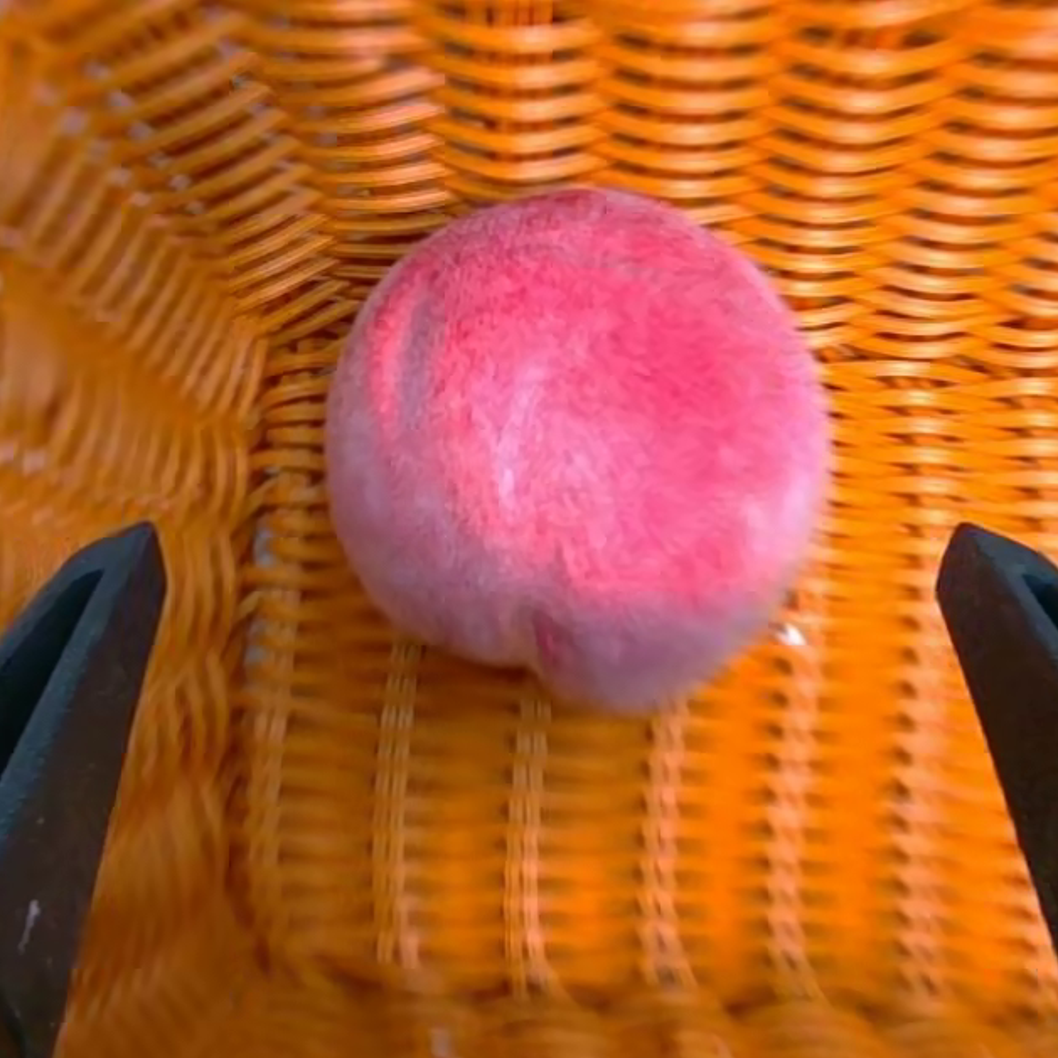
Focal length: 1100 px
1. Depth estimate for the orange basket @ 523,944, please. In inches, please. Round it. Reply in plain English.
The orange basket @ 523,944 sits 7 in from the camera.
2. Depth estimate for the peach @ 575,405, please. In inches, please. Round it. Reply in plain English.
The peach @ 575,405 sits 5 in from the camera.
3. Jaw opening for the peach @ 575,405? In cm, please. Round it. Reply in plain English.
The peach @ 575,405 is roughly 6 cm across.
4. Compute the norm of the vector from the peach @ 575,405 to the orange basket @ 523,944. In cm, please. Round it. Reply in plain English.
Measured in 3D, the distance from the peach @ 575,405 to the orange basket @ 523,944 is 10 cm.
